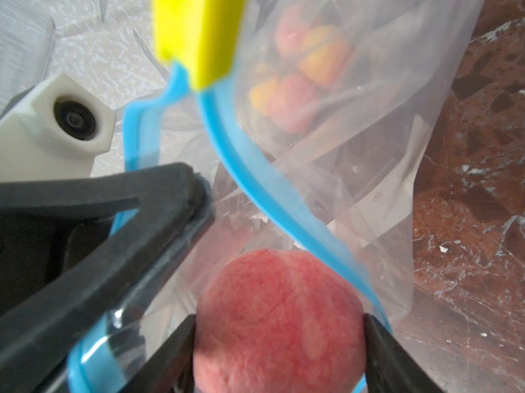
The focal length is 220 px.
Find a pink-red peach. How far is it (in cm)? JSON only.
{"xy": [277, 322], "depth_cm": 7.5}
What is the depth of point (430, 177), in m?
0.222
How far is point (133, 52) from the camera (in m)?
0.447
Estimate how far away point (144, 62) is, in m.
0.462
